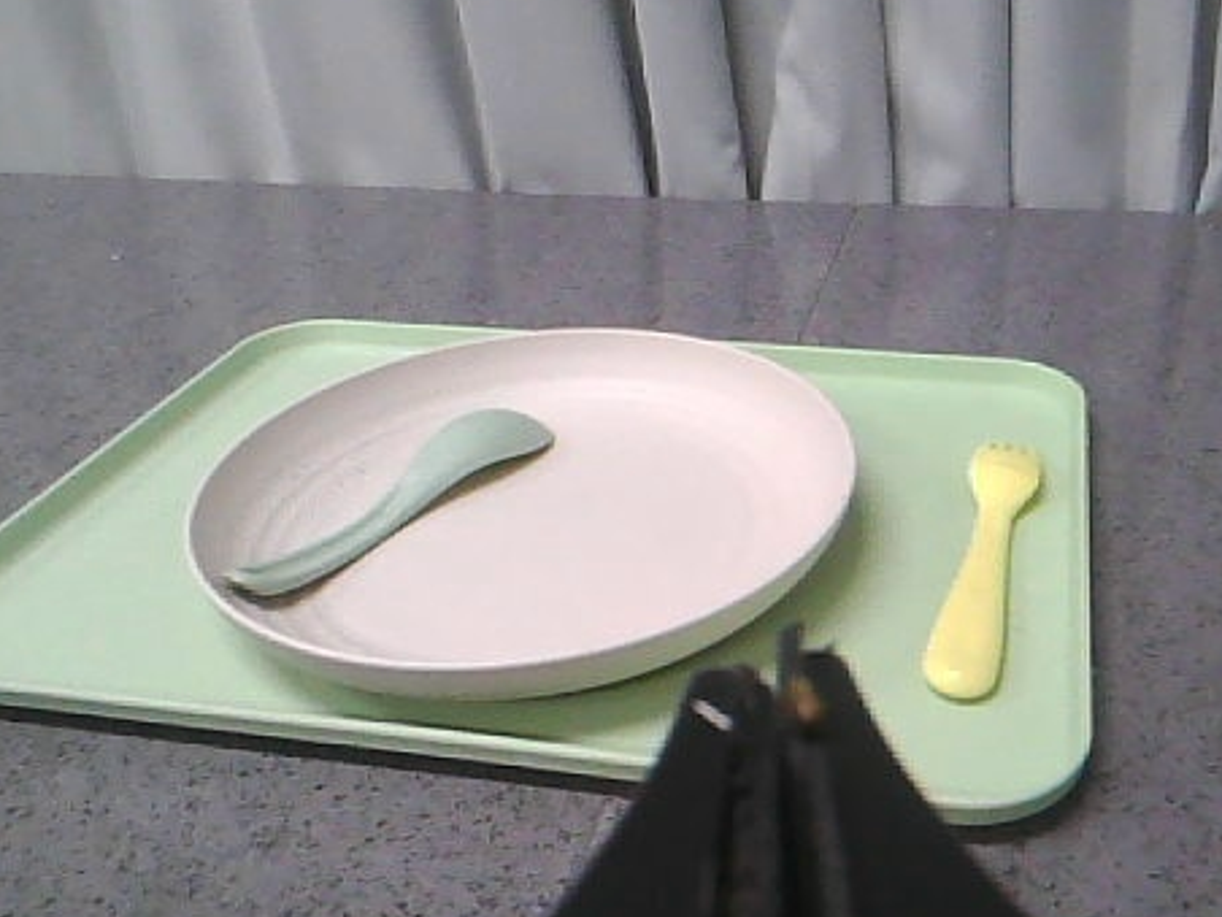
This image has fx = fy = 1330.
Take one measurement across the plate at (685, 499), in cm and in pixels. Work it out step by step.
Physical size: about 21.7 cm
Opposite edges: (190, 563), (856, 468)
Size in pixels = sqrt((856 - 190)^2 + (563 - 468)^2) = 673 px
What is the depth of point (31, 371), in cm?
63.1
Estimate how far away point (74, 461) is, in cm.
55.1
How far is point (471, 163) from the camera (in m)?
0.87
